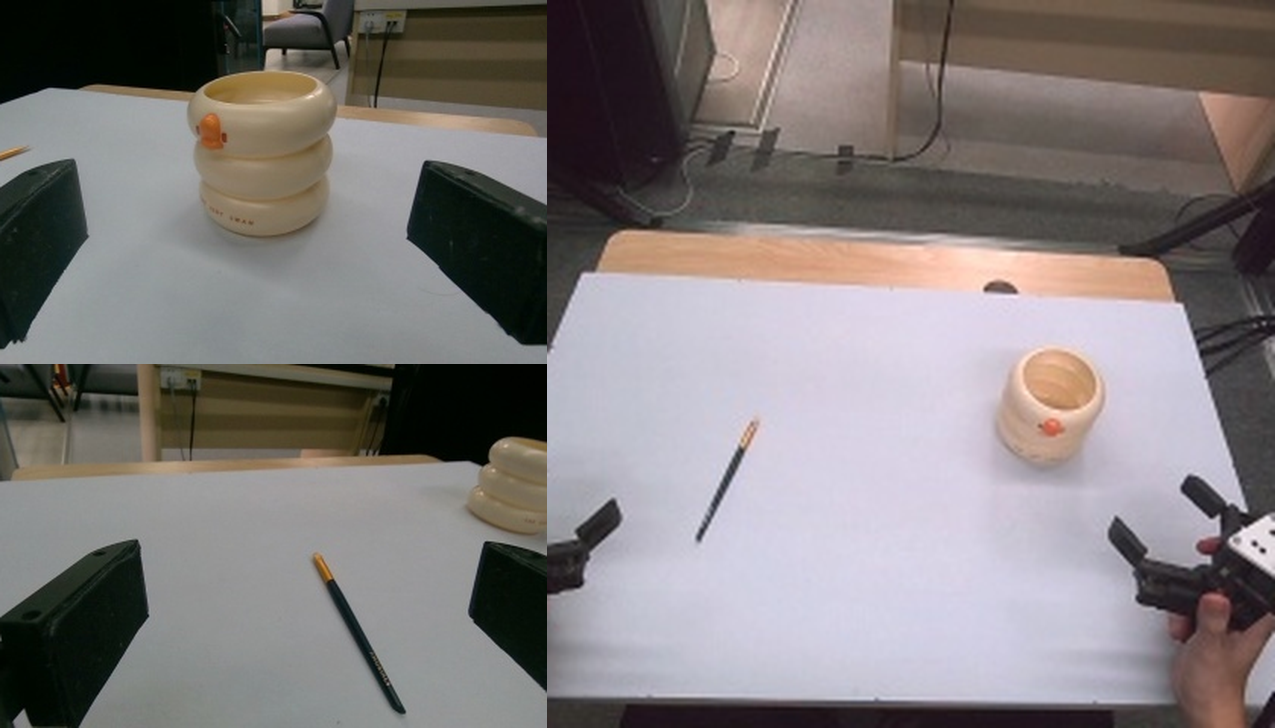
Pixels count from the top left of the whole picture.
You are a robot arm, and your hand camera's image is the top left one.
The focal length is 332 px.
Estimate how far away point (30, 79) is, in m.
1.313
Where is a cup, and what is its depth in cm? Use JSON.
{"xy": [261, 151], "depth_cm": 20.1}
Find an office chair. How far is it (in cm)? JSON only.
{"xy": [306, 30], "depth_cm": 316.1}
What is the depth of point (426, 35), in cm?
127.5
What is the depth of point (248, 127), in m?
0.194
